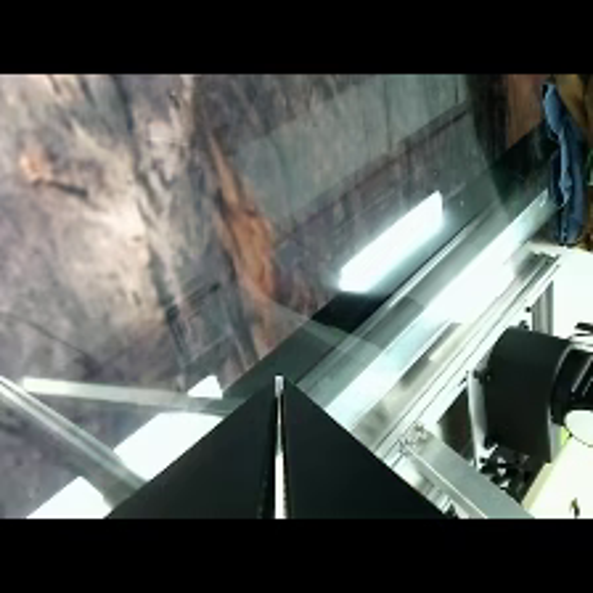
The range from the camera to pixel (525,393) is 0.665 m.
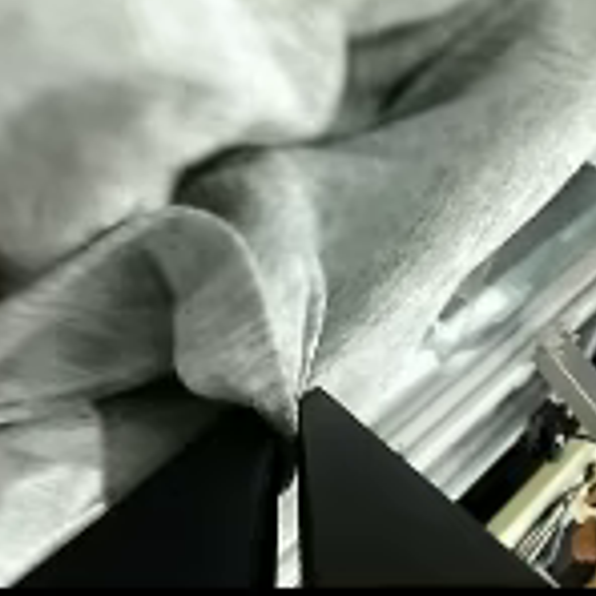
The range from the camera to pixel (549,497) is 0.954 m.
